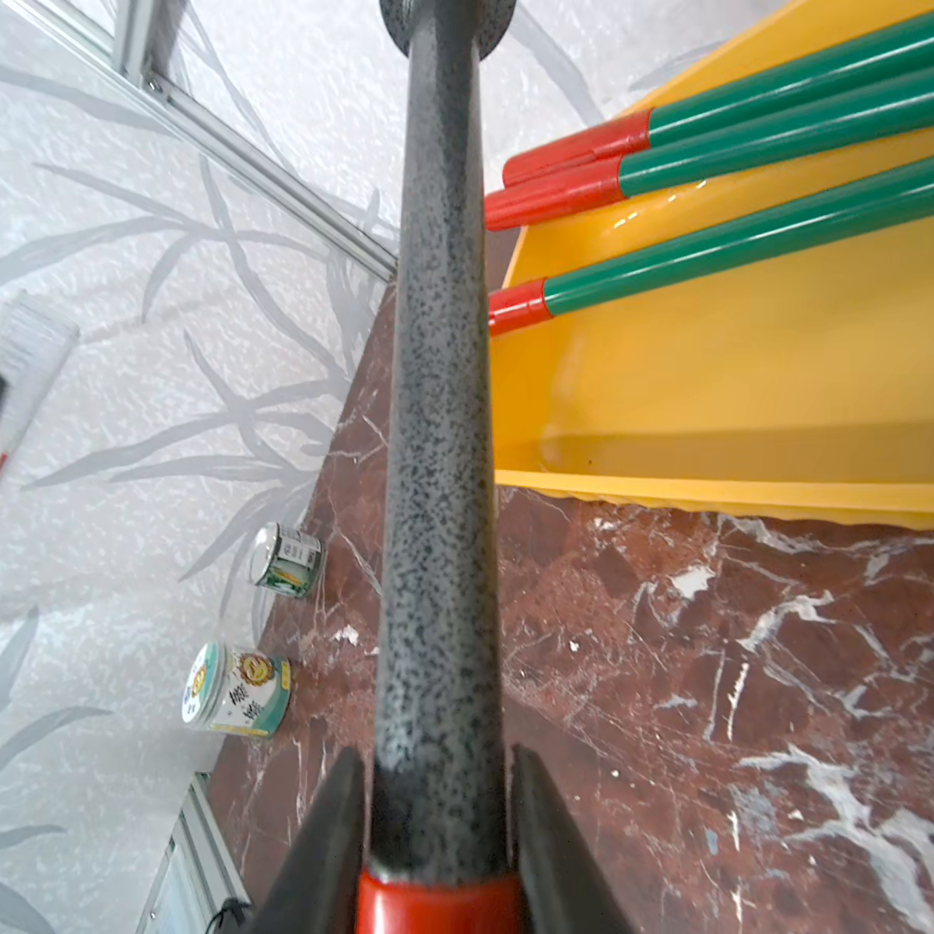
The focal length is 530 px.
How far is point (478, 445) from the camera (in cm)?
10.3
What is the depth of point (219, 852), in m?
0.558
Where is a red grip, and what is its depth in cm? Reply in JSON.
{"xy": [619, 138], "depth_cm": 32.8}
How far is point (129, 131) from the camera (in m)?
0.650
